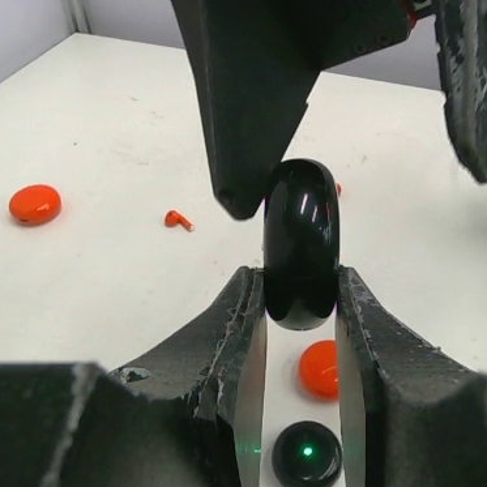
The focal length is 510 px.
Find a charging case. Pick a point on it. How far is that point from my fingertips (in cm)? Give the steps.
Where the fingertips would meet: at (302, 280), depth ≈ 14.9 cm
Charging case: at (302, 234), depth ≈ 12.8 cm
Forward = object depth − fingertip depth = 12.8 − 14.9 = -2.1 cm
Right of the fingertips ≈ 0.0 cm
Down from the fingertips ≈ -1.4 cm
Straight-line distance = √(forward² + right² + down²) = √((-2.1)² + 0.0² + (-1.4)²) = 2.5 cm
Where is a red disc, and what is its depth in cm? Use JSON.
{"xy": [35, 203], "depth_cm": 51.9}
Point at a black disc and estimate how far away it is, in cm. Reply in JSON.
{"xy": [307, 458], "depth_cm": 34.0}
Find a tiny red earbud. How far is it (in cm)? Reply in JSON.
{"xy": [179, 218], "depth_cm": 52.7}
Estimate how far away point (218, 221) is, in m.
0.534
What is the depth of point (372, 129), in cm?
67.0
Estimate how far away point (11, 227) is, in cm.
51.7
